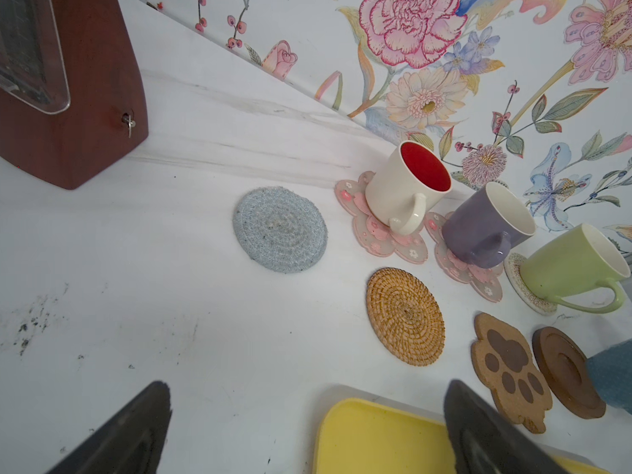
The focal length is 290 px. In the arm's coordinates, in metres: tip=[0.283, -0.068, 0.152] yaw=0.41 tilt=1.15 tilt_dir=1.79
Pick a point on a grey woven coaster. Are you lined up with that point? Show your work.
Grey woven coaster: at (279, 225)
Spot straight below the gripper: (222, 437)
Gap right in the image ≈ 0.029 m
Gap up in the image ≈ 0.182 m
Image right, in the arm's axes = (cos(yaw), sin(yaw)) = (cos(0.41), sin(0.41)) = (0.917, 0.399)
Image up, in the arm's axes = (-sin(yaw), cos(yaw)) = (-0.399, 0.917)
Move = gap right · image right + gap up · image up = 0.029 · (0.917, 0.399) + 0.182 · (-0.399, 0.917) = (-0.046, 0.178) m
Target = tip + move = (0.283, -0.068) + (-0.046, 0.178) = (0.237, 0.110) m
Length of the move = √((-0.046)² + 0.178²) = 0.184 m
Lined up (within 0.02 m)? 0.184 ≥ 0.02, so no
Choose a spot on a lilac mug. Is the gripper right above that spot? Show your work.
Lilac mug: at (490, 223)
Spot straight below the gripper: (222, 437)
Gap right in the image ≈ 0.297 m
Gap up in the image ≈ 0.221 m
Image right, in the arm's axes = (cos(yaw), sin(yaw)) = (cos(0.41), sin(0.41)) = (0.917, 0.399)
Image up, in the arm's axes = (-sin(yaw), cos(yaw)) = (-0.399, 0.917)
Move = gap right · image right + gap up · image up = 0.297 · (0.917, 0.399) + 0.221 · (-0.399, 0.917) = (0.184, 0.321) m
Target = tip + move = (0.283, -0.068) + (0.184, 0.321) = (0.467, 0.253) m
Length of the move = √(0.184² + 0.321²) = 0.370 m
Lined up (within 0.02 m)? 0.370 ≥ 0.02, so no
